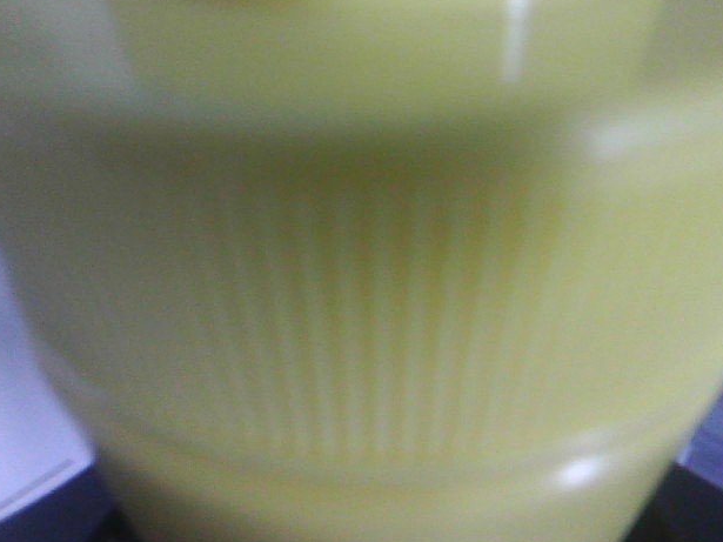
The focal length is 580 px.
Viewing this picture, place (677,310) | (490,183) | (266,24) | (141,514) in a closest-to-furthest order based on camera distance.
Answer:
(141,514) → (490,183) → (266,24) → (677,310)

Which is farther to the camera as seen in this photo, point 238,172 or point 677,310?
point 677,310

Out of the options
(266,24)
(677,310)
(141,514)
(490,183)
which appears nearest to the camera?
(141,514)

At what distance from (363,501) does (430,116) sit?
104 mm

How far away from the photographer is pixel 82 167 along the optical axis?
0.357 ft

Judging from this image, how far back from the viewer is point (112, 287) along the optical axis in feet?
0.324

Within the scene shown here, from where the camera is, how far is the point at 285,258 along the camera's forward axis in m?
0.091

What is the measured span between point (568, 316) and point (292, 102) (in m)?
0.137

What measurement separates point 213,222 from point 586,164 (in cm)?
17.4

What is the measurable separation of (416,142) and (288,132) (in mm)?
27

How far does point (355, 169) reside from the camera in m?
0.106

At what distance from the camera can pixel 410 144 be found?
0.395 feet

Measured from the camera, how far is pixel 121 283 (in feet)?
0.319

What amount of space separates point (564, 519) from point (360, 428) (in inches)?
1.12

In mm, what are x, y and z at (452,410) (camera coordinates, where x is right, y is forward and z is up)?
(15, 95, -23)

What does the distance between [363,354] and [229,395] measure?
0.066 ft

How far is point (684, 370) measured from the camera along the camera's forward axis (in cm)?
25.6

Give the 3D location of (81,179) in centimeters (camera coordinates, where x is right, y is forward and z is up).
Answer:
(-5.2, 10.8, 1.7)

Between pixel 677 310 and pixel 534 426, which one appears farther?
pixel 677 310

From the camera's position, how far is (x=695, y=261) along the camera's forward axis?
0.222 meters

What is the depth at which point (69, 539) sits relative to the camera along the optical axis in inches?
2.40

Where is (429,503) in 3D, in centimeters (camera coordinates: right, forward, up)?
(0.9, 8.0, -3.2)
